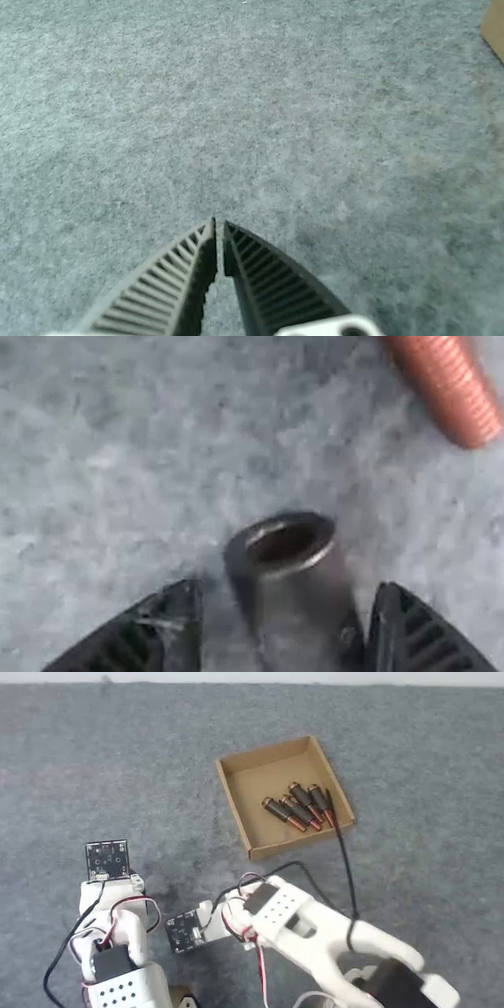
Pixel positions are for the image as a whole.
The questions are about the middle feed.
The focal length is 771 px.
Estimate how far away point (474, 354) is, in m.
0.122
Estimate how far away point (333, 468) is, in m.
0.127
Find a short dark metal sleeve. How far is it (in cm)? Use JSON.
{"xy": [300, 630], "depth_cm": 12.0}
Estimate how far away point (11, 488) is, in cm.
12.3
